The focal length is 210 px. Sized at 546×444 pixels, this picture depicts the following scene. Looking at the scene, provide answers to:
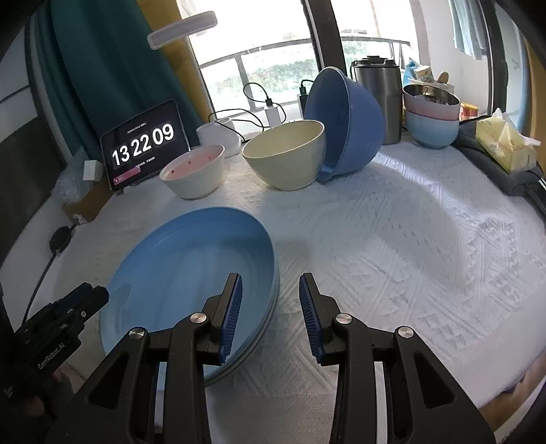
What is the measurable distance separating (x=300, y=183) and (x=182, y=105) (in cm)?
39.3

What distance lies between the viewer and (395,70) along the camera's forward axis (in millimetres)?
232

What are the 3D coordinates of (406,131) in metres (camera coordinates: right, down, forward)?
(0.293, -0.196, 0.354)

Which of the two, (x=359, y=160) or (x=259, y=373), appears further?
(x=359, y=160)

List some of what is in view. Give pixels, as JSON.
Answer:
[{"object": "steel tumbler", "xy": [379, 99]}, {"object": "yellow packet", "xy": [505, 143]}, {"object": "blue bowl", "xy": [345, 123]}]

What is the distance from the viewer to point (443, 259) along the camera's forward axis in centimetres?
14.8

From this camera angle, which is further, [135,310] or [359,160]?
[359,160]

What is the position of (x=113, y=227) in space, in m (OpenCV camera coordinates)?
(-0.317, 0.010, 0.338)

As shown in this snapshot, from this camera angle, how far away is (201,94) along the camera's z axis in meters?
0.432

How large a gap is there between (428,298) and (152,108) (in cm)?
63.7

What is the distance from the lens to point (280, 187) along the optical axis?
28.3 centimetres

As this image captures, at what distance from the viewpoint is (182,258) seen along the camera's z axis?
8.59 inches

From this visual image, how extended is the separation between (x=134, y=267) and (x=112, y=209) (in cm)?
30.3

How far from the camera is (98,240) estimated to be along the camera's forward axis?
12.43 inches

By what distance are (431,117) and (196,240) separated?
1.302ft

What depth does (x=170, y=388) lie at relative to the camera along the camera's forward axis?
0.136 ft

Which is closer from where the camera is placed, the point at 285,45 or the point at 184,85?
the point at 184,85

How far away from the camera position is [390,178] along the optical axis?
0.255m
